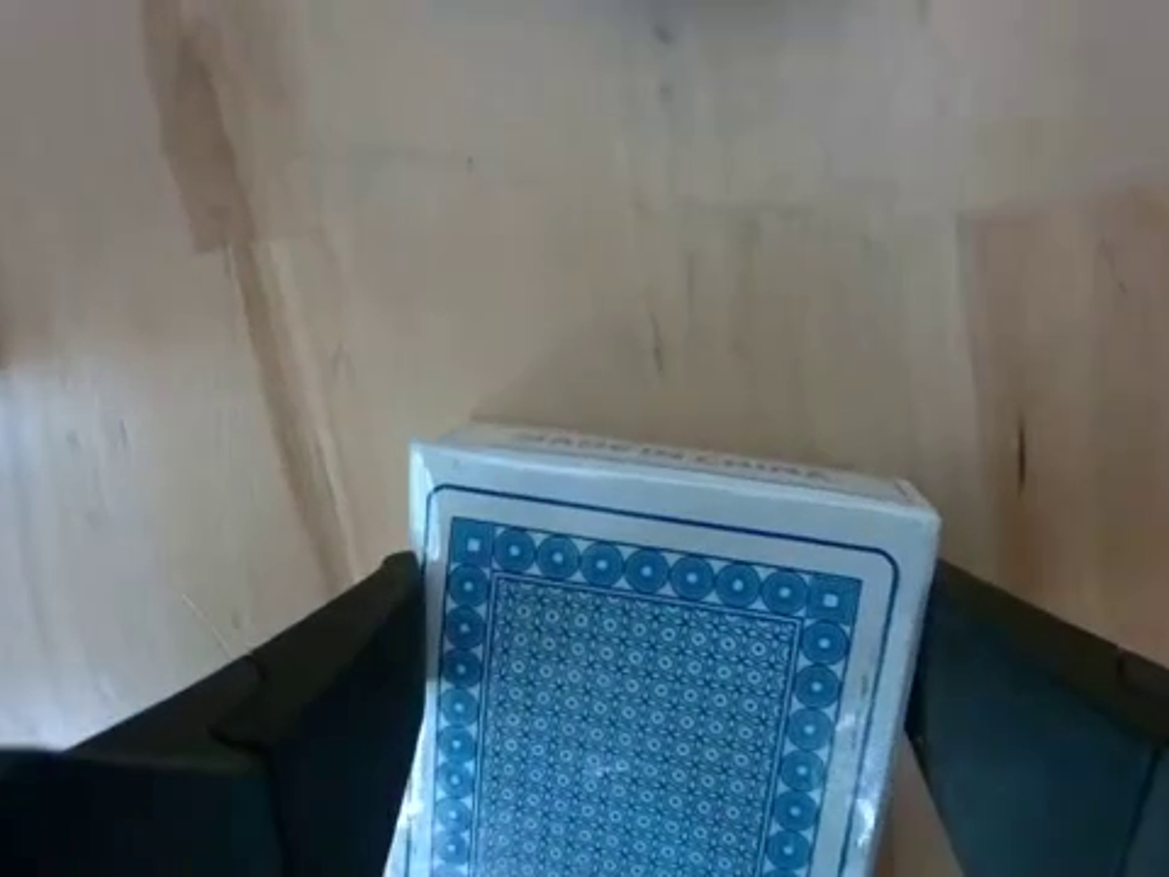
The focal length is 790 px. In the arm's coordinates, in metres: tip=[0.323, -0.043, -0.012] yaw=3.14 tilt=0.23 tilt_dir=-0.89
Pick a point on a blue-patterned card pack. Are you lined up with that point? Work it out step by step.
Blue-patterned card pack: at (675, 593)
Spot straight below the gripper: (661, 583)
Error right in the picture: about 0.002 m
Error up in the picture: about 0.006 m
Picture right, in the arm's axes = (cos(yaw), sin(yaw)) = (cos(3.14), sin(3.14)) = (-1.000, 0.002)
Picture up, in the arm's axes = (-sin(yaw), cos(yaw)) = (-0.002, -1.000)
Move = error right * picture right + error up * picture up = 0.002 * (-1.000, 0.002) + 0.006 * (-0.002, -1.000) = (-0.002, -0.006) m
Goal = tip + move = (0.323, -0.043) + (-0.002, -0.006) = (0.321, -0.049) m
Length of the move = sqrt((-0.002)^2 + (-0.006)^2) = 0.006 m
Lined up (within 0.02 m)? 0.006 < 0.02, so yes
